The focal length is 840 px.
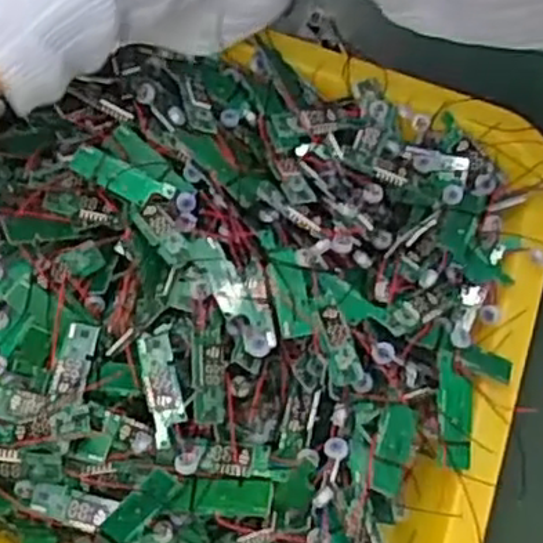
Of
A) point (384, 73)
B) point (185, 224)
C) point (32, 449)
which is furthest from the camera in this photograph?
point (384, 73)

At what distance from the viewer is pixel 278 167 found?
343 mm

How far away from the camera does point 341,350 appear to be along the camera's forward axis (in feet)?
1.03

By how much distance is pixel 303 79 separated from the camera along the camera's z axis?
379 millimetres

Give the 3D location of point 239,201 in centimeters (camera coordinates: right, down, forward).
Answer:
(-1.3, -2.7, 32.9)

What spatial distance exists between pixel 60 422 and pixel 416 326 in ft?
0.46

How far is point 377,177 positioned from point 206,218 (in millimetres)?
75

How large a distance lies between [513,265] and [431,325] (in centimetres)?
4.8

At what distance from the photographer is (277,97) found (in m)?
0.36

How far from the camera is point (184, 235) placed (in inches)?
13.17

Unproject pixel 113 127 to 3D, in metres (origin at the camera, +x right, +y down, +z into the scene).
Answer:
(-0.065, -0.059, 0.344)

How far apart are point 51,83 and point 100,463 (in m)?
0.14

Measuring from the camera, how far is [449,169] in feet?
1.23

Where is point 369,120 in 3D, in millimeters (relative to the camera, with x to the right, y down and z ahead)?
(41, -65, 370)

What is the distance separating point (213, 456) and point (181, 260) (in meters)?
0.07

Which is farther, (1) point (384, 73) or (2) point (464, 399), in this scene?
(1) point (384, 73)

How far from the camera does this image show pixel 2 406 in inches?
12.57

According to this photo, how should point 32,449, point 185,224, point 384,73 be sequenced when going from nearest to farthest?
point 32,449
point 185,224
point 384,73

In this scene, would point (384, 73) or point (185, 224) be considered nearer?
point (185, 224)

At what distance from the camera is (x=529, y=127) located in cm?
38.2

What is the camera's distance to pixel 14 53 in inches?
10.45

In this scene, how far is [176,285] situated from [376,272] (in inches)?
3.12
